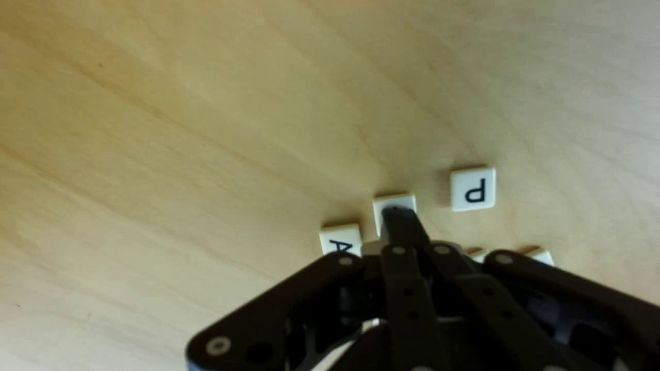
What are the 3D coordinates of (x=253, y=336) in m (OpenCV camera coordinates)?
(-0.018, 0.035, 0.088)

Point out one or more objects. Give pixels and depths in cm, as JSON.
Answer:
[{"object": "tile", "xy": [393, 202], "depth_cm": 17.0}]

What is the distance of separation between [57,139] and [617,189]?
24.5 centimetres

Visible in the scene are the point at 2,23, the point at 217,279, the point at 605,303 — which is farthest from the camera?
the point at 217,279

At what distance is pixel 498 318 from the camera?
0.287 ft

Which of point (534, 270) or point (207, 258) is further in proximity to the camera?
point (207, 258)

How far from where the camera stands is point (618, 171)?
0.164 metres

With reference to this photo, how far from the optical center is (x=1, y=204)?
0.177 meters

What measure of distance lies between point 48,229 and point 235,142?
0.104m

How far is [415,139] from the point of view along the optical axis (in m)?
0.160

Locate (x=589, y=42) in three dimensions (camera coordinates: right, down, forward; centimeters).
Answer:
(9.7, -5.5, 14.3)

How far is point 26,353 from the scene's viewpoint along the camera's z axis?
0.215 metres

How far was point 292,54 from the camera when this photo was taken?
147 millimetres

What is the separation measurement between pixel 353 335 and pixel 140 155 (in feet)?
0.386

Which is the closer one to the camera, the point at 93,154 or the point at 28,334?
the point at 93,154

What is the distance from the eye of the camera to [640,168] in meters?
0.163

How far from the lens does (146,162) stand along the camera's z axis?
0.546 ft

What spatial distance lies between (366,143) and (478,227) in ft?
0.220
